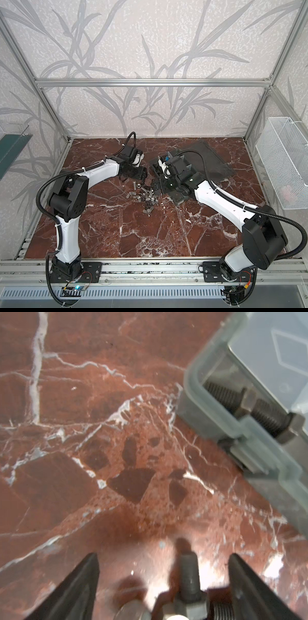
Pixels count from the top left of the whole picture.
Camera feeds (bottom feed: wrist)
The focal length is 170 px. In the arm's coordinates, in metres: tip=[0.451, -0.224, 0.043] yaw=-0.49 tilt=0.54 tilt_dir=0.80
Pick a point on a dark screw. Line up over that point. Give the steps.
Dark screw: at (188, 574)
Spot straight below the gripper: (156, 543)
Gap right in the image ≈ 0.020 m
Gap up in the image ≈ -0.016 m
Image right, in the arm's axes = (cos(yaw), sin(yaw)) = (cos(-0.49), sin(-0.49)) = (0.882, -0.471)
Image up, in the arm's axes = (-sin(yaw), cos(yaw)) = (0.471, 0.882)
Move = gap right · image right + gap up · image up = 0.020 · (0.882, -0.471) + (-0.016) · (0.471, 0.882) = (0.010, -0.024) m
Target = tip + move = (0.451, -0.224) + (0.010, -0.024) = (0.461, -0.248) m
Distance to move = √(0.010² + (-0.024)²) = 0.026 m
Lined up already (within 0.02 m)? 0.026 ≥ 0.02, so no
